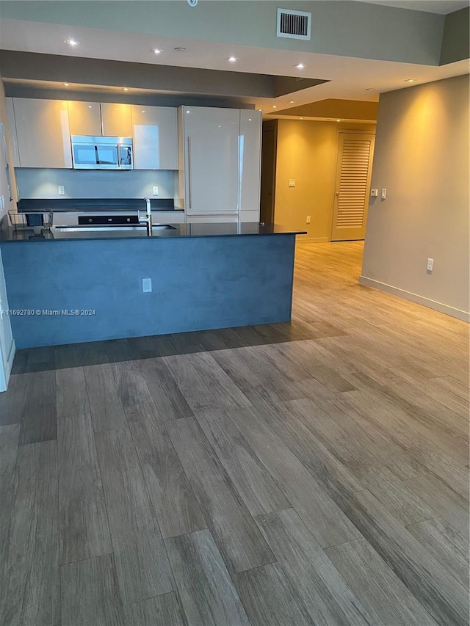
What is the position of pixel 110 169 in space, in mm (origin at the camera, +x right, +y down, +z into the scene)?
(-1624, -1878, 5867)

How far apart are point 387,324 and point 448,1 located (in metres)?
2.72

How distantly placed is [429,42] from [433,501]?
3747 mm

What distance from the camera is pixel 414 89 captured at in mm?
4859

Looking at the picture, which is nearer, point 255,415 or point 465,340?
point 255,415

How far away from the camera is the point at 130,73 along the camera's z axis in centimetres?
524

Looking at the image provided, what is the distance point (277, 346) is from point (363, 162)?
21.7 ft

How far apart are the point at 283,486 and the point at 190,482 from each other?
439mm

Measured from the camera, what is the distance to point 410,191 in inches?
202

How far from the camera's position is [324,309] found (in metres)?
4.89

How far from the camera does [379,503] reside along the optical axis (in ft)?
6.59

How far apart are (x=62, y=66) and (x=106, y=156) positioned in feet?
3.63

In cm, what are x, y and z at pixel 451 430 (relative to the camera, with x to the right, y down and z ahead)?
(125, 68, 260)

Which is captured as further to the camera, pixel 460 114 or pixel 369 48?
pixel 460 114

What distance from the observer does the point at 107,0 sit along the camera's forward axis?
2.97 meters

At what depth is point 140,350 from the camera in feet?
12.1

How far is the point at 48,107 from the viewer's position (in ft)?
17.6

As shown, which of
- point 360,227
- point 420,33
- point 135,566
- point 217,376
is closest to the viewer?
point 135,566

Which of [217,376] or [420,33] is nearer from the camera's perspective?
[217,376]

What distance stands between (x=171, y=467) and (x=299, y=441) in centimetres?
71

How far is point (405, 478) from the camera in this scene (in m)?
2.17

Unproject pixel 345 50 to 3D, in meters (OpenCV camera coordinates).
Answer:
(0.88, -2.10, 3.60)

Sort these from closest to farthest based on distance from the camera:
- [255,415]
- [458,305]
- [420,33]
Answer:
[255,415]
[420,33]
[458,305]
